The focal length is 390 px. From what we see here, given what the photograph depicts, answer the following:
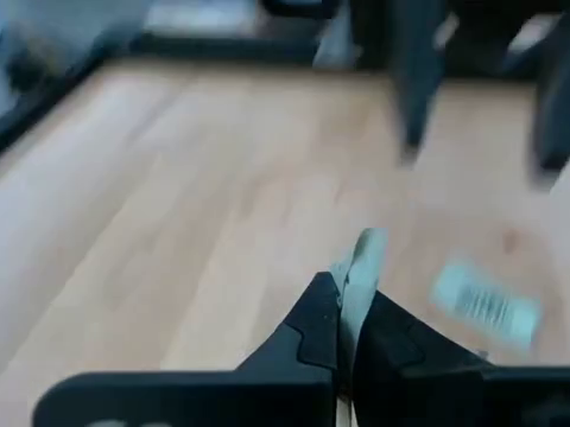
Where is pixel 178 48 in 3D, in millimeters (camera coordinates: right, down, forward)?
(-135, -211, 494)

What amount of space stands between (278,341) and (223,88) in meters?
0.416

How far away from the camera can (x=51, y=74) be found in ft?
1.474

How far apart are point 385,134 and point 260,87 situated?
0.159m

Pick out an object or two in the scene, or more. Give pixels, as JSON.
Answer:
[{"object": "small white packet", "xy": [363, 272]}]

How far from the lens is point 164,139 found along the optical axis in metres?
0.383

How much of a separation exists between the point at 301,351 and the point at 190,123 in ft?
1.213

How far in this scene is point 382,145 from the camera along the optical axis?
0.353m

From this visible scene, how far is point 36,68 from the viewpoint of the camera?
45.0 cm

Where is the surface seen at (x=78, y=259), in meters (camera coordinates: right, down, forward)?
(-0.152, 0.034, 0.287)

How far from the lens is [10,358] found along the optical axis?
237 millimetres

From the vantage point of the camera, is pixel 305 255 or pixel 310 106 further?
pixel 310 106

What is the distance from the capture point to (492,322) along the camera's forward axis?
8.97 inches

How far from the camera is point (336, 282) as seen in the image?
97mm

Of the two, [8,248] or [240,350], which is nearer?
[240,350]

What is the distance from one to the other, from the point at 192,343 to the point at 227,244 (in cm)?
7.7

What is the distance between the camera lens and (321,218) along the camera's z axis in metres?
0.297

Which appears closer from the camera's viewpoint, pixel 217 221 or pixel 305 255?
pixel 305 255
